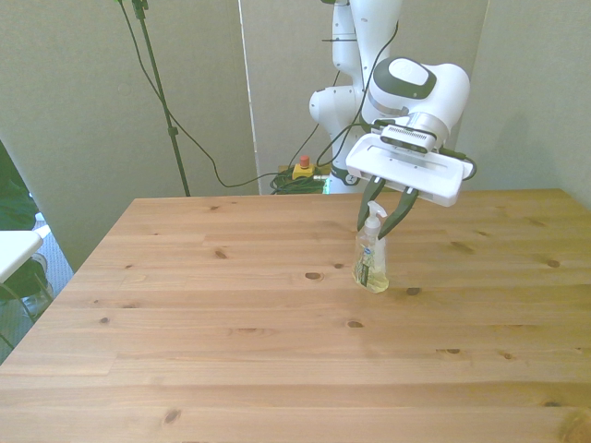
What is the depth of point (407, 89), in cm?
61.6
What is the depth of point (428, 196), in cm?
60.4
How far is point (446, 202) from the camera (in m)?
0.581
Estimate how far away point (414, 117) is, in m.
0.618
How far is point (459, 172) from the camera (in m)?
0.574
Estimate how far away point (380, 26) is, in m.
0.739
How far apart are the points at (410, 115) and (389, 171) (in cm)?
10.6
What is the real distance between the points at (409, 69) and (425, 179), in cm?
19.6
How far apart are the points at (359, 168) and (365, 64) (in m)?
0.280
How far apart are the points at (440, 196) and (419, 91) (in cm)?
18.5
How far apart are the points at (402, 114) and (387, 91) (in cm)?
5.8
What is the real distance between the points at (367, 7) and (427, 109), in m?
0.261
